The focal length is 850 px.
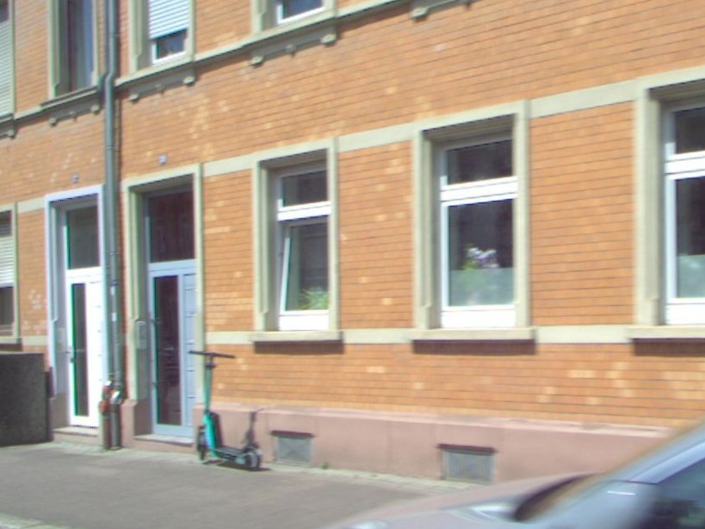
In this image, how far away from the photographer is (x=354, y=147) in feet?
30.0

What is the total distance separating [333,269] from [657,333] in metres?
3.80

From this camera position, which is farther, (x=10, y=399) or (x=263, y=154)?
(x=10, y=399)

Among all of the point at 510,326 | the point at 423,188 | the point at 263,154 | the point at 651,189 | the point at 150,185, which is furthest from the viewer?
the point at 150,185

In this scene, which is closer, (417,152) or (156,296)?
(417,152)

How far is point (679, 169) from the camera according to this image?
679cm

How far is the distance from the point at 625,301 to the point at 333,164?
3.70 m

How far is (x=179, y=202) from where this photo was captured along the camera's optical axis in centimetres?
1252

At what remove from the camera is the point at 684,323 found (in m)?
6.70

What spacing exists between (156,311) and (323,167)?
352 cm

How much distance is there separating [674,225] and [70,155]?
9.24 metres

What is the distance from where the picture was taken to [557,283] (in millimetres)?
7330

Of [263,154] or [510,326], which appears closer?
[510,326]

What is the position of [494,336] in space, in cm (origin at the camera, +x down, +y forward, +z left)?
(63, 767, -131)

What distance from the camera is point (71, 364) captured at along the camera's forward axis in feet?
43.5

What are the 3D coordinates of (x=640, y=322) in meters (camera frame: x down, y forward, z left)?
(0.45, 6.69, -2.37)

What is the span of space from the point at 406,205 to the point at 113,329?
520 centimetres

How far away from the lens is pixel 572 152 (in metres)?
7.31

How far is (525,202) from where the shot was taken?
759 centimetres

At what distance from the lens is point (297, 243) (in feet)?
34.4

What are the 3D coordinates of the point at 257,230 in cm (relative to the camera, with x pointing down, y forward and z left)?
(-36, 1009, 104)

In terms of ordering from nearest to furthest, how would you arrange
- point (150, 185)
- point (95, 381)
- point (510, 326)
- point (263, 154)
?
point (510, 326) → point (263, 154) → point (150, 185) → point (95, 381)

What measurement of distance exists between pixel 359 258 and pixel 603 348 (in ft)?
9.75
